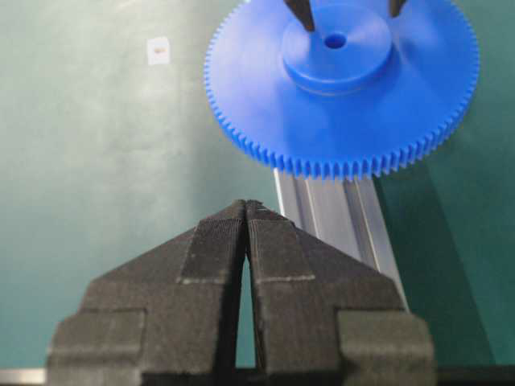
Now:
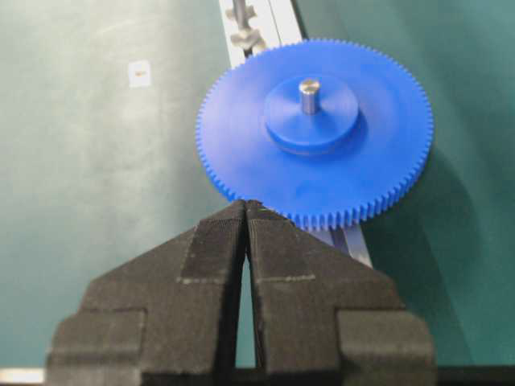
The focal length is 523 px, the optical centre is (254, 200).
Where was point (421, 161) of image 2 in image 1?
moved
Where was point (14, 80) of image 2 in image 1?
[31, 54]
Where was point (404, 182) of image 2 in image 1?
moved
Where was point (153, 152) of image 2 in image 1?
[171, 132]
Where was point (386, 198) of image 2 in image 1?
moved
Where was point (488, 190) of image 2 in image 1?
out of view
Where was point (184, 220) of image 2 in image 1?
[202, 203]
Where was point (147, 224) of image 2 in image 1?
[164, 206]
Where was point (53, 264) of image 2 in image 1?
[67, 244]
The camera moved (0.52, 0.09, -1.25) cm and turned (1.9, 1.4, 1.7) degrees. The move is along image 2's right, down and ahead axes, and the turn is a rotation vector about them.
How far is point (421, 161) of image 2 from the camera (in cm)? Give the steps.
In image 1: it moved, so can't triangulate
Depth by eye ≈ 30.4 cm
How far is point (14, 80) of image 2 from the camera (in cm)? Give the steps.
In image 1: (31, 54)
Lens distortion: small
Corrected for the turn = (31, 54) rotated by (-1.9, -1.4, -1.7) degrees = (14, 78)
Disparity in y = 78 − 80 = -2 px, too small to triangulate
Depth by eye ≈ 47.0 cm
